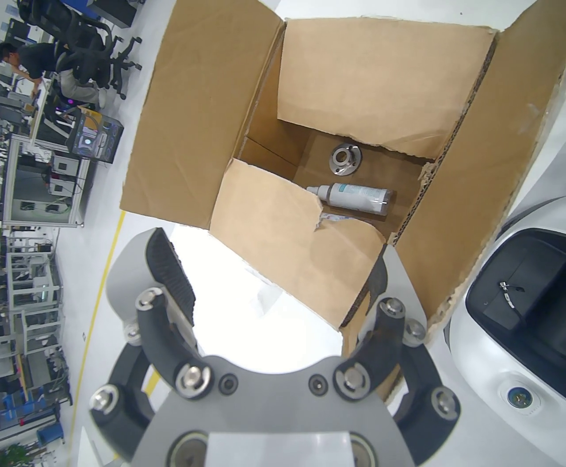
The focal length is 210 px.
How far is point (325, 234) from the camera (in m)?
0.219
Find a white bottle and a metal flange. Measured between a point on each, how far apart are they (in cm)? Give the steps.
White bottle: at (356, 197), depth ≈ 32.2 cm
Metal flange: at (347, 159), depth ≈ 34.1 cm
Difference in the image plane ≈ 6.5 cm
Depth difference = 34.1 - 32.2 = 1.9 cm
Total distance = √(difference in the image plane² + depth difference²) = √(6.5² + 1.9²) = 6.8 cm
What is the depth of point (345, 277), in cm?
21.0
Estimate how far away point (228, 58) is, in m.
0.223
